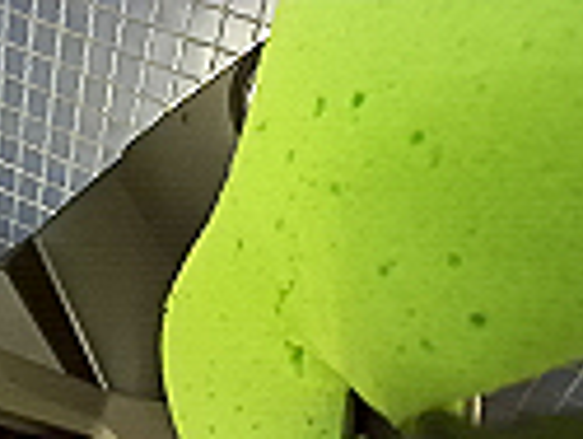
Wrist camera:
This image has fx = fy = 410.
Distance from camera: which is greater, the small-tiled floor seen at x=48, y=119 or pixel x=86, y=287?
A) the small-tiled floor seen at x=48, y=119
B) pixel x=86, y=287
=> A
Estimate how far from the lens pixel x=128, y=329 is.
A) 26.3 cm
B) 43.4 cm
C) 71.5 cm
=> B
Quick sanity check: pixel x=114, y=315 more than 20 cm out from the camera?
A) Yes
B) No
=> A
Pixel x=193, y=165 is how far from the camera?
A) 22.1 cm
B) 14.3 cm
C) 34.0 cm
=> C
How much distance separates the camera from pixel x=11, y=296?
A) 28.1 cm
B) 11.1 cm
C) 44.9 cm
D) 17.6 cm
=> C
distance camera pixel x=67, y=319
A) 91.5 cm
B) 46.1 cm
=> B
